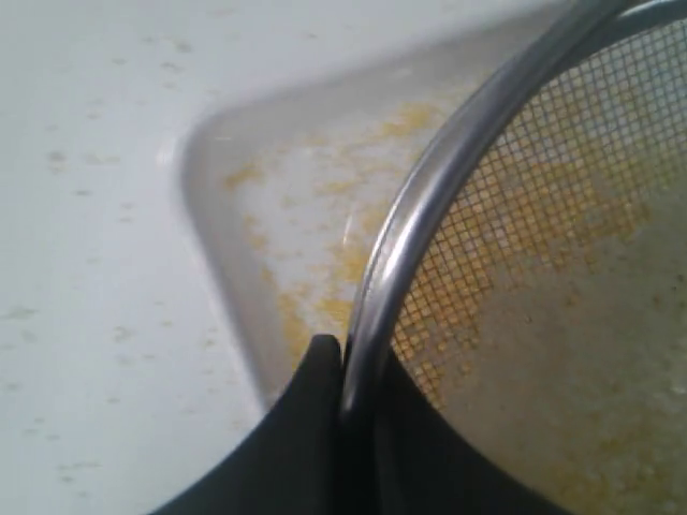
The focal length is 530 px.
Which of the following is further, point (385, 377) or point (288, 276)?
point (288, 276)

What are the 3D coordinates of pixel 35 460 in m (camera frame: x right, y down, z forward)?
(-0.107, 0.079, 0.186)

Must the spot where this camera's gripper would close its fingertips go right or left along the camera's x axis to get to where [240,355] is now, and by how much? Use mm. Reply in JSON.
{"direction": "left", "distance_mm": 36}

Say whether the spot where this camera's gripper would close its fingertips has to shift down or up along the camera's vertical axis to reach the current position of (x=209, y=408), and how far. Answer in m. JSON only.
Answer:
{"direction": "down", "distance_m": 0.030}

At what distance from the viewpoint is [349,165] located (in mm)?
181

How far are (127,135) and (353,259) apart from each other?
8.7 cm

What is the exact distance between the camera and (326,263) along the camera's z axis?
183 millimetres

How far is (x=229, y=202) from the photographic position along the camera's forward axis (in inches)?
7.05

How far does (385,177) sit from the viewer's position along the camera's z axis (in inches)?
7.14

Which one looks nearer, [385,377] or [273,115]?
[385,377]

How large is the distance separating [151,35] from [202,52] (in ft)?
0.06

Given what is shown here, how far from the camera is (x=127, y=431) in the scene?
187 mm

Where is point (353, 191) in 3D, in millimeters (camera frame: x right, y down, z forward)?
(4, -14, 181)

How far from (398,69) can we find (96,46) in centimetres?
10.1

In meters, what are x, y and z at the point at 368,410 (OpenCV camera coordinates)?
(0.004, 0.029, 0.087)

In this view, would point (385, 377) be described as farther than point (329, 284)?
No

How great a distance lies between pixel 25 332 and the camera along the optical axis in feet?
0.60

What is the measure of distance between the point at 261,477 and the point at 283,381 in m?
0.12

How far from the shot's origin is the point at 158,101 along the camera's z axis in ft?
0.59

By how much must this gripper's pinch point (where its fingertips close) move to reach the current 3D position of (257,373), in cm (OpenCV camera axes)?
(-3.1, 1.6, 6.0)

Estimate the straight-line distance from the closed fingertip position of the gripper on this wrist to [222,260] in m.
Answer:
0.07

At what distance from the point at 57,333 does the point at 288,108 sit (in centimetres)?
11.0

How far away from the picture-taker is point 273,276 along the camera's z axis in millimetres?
183

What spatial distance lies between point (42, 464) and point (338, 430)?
0.15 metres

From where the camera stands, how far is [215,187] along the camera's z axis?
177mm
